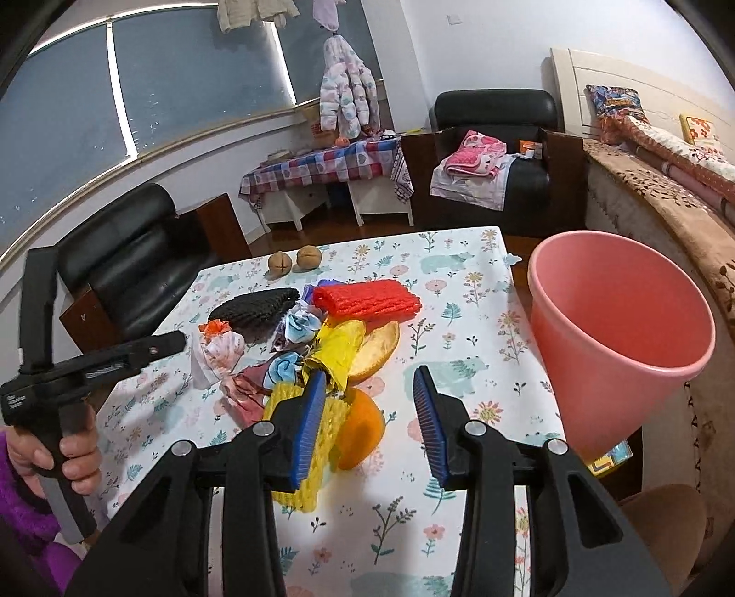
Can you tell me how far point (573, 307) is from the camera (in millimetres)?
304

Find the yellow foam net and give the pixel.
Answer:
(329, 438)

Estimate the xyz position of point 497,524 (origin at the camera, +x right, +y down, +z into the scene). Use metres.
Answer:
(0.027, 0.047, 0.041)

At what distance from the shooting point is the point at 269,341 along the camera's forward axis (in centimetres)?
29.0

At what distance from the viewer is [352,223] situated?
1854 mm

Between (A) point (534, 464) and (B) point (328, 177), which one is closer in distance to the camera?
(A) point (534, 464)

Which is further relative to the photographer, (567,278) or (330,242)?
(330,242)

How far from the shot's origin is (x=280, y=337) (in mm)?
216

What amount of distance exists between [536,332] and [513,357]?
38 mm

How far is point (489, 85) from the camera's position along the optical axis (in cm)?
134.0

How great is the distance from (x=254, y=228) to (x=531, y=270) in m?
2.246

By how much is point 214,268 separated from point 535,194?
1.289m

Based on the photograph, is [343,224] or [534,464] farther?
[343,224]

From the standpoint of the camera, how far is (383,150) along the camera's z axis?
1350 millimetres

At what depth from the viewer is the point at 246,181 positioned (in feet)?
6.132

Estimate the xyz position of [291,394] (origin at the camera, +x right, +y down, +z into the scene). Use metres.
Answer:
(-0.051, 0.060, 0.173)

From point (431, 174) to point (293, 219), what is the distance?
1098 mm

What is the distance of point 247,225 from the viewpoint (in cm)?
204.3
